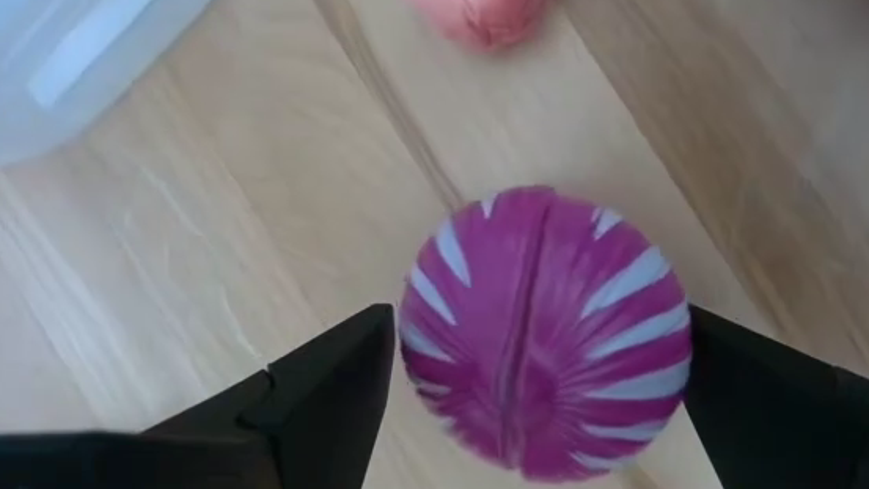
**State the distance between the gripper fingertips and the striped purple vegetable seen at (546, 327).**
Estimated at 3.0 centimetres.

